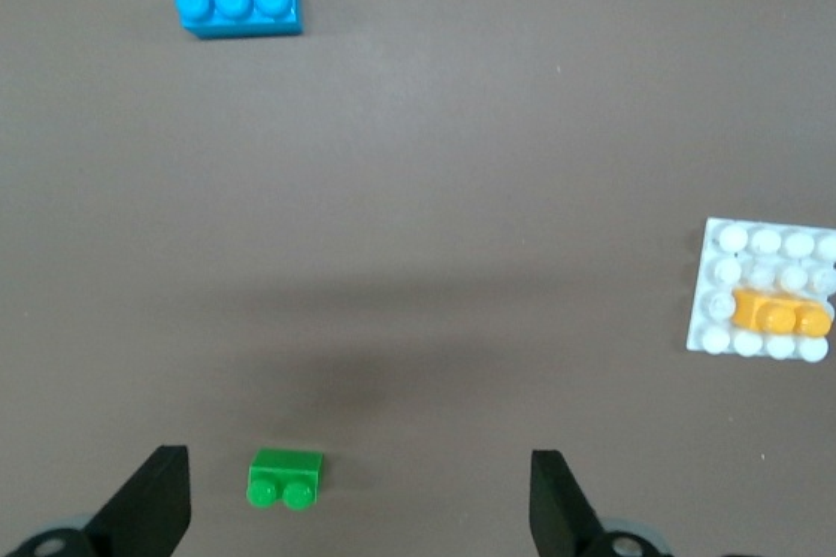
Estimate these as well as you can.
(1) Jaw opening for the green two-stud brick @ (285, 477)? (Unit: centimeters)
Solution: about 6.4 centimeters
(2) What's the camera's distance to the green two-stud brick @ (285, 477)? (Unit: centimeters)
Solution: about 52.0 centimeters
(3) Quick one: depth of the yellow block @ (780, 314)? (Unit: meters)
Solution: about 0.505 meters
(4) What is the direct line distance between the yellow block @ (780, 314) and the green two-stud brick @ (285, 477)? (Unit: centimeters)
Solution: about 46.2 centimeters
